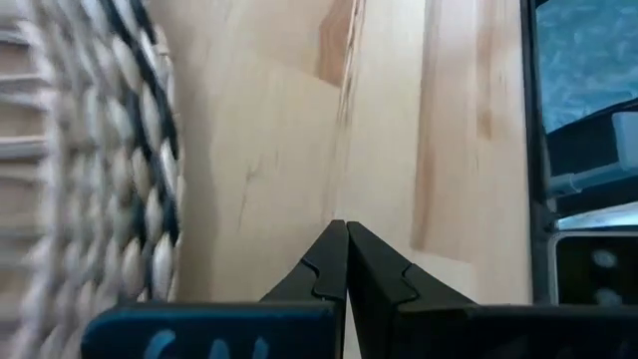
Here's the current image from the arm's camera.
Of pixel (x=168, y=37) and pixel (x=110, y=262), which is a longer way from the camera? -> pixel (x=168, y=37)
Pick the farther one: pixel (x=297, y=220) or pixel (x=363, y=152). -> pixel (x=363, y=152)
Work out how far pixel (x=297, y=220) is from pixel (x=235, y=138). Say it as you would aloud. -> three centimetres
Based on this photo, what's the distance between pixel (x=168, y=37) and pixel (x=363, y=152)? Say it as you would aloud. -> eight centimetres
